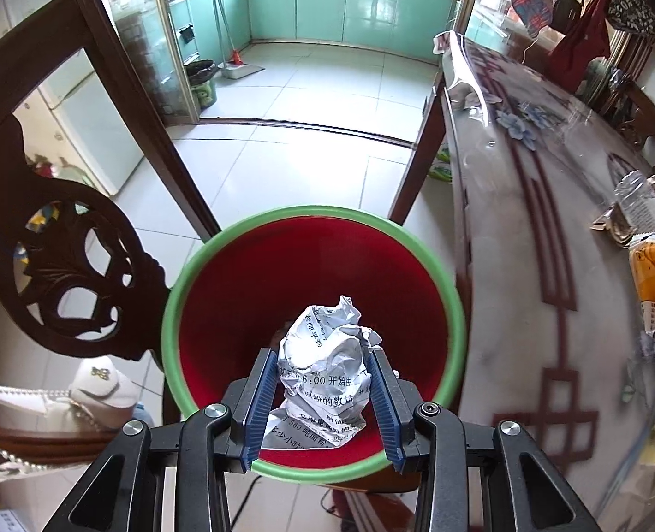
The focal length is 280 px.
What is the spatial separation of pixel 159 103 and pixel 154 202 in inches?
27.05

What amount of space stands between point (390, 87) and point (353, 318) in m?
1.925

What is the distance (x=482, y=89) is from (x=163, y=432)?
1.407 feet

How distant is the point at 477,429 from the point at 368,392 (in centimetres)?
4.8

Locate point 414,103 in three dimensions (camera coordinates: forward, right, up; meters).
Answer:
(1.502, 0.545, 1.023)

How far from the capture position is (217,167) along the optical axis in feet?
3.865

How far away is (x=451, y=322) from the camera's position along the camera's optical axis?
20.6 cm

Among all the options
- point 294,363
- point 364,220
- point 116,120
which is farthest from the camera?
point 116,120

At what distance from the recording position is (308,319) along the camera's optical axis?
0.422 ft

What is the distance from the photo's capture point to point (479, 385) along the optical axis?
14.4cm

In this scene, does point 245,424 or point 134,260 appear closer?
point 245,424

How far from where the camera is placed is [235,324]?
303 mm

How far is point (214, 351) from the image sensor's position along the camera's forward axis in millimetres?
259

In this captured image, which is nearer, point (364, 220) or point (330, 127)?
point (364, 220)

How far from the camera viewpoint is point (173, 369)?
185 mm

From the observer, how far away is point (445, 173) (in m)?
1.150

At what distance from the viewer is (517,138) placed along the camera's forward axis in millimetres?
229

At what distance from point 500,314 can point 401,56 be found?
2.605 metres

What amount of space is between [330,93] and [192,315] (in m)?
1.678

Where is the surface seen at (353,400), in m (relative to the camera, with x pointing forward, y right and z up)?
(0.100, 0.010, -0.052)

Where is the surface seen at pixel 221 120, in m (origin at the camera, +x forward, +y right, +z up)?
(1.349, -0.580, 0.820)

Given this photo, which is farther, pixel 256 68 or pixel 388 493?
pixel 256 68

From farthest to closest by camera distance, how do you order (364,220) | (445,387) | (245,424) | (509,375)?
(364,220) → (445,387) → (509,375) → (245,424)
